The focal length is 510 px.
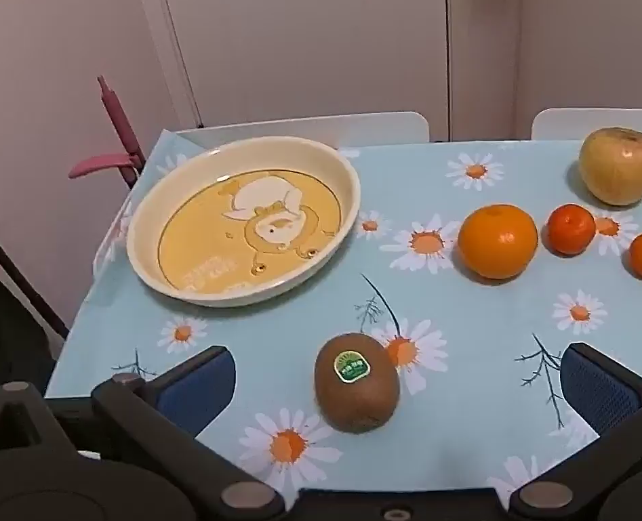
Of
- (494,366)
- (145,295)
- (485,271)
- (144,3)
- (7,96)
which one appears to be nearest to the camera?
(494,366)

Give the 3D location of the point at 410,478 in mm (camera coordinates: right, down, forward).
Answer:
(48, 127, 270)

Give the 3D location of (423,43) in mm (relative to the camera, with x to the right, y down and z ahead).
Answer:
(265, -587, 1259)

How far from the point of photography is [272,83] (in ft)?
4.61

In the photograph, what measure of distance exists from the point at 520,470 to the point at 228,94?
139.9cm

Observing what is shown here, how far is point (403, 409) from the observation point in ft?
0.99

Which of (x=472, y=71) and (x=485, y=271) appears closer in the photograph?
(x=485, y=271)

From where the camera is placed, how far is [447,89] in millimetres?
1354

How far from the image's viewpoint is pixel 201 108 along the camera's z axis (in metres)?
1.49

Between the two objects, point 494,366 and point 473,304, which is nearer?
point 494,366

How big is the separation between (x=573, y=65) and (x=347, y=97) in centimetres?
74.3

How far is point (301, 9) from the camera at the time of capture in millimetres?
1234

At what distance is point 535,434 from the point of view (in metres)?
0.27

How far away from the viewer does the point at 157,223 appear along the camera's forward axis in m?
0.45

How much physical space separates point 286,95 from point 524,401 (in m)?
1.30

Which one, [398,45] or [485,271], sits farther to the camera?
[398,45]

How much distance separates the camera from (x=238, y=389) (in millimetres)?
333

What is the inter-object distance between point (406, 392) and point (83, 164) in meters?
0.58

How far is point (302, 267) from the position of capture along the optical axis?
0.35 metres

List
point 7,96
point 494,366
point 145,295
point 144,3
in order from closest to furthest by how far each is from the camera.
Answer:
1. point 494,366
2. point 145,295
3. point 7,96
4. point 144,3

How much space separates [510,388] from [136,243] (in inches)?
12.23

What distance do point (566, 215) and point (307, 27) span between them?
1119 mm

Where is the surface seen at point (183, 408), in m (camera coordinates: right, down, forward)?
(-0.035, 0.037, 0.120)
